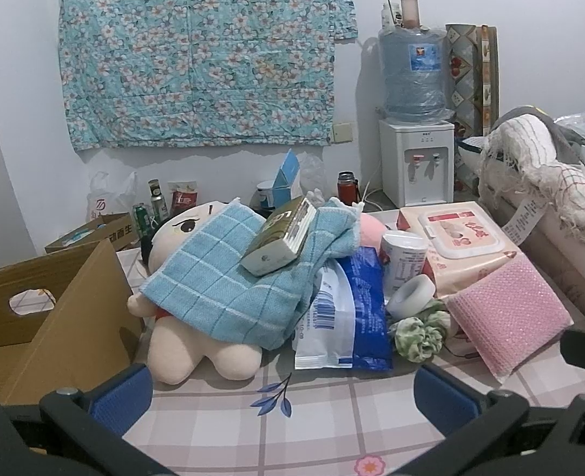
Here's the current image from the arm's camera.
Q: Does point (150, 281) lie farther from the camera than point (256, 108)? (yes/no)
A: no
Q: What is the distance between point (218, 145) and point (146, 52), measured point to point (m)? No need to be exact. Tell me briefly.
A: Looks like 0.6 m.
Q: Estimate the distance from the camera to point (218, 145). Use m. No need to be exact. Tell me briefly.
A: Roughly 1.8 m from the viewpoint.
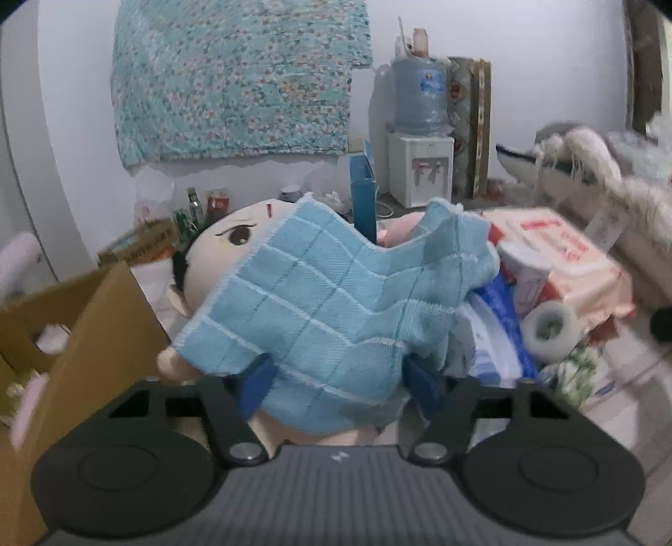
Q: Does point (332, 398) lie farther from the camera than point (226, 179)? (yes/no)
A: no
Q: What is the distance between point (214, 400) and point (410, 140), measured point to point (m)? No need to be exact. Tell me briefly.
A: Looks like 1.5 m.
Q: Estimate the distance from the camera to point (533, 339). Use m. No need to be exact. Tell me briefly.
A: Roughly 0.2 m from the viewpoint.
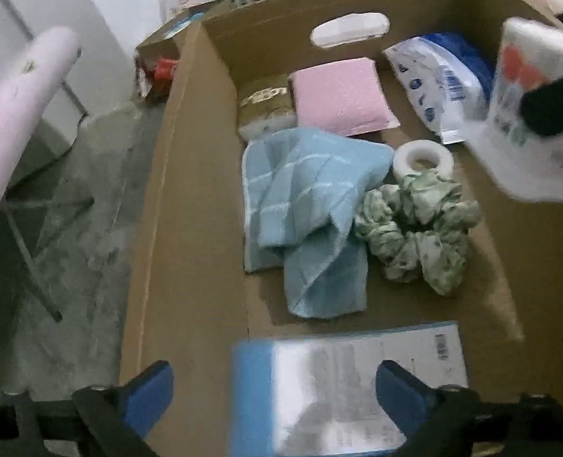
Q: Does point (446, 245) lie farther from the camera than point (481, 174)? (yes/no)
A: no
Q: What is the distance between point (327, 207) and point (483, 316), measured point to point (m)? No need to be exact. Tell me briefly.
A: Looks like 0.1 m.
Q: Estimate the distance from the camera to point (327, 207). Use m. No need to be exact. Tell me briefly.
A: Roughly 0.2 m from the viewpoint.
